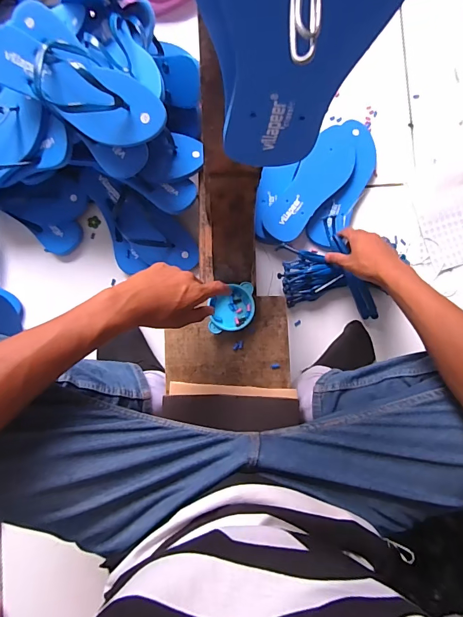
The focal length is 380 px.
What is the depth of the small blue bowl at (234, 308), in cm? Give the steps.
Opposite edges: (231, 283), (231, 332)
True size: about 7.6 cm
Size in the image = 332 - 283 = 49 px
Distance from the camera = focal length * true size / size in the image = 380 * 7.6 / 49 = 58.9 cm
